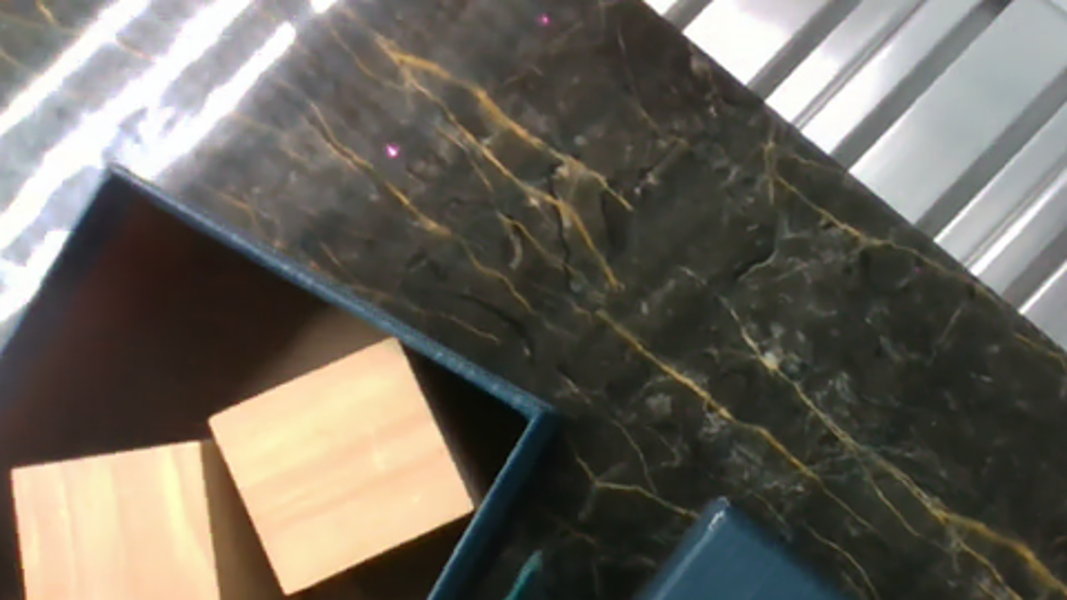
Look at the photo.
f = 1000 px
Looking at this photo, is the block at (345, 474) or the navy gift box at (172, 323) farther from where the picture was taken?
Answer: navy gift box
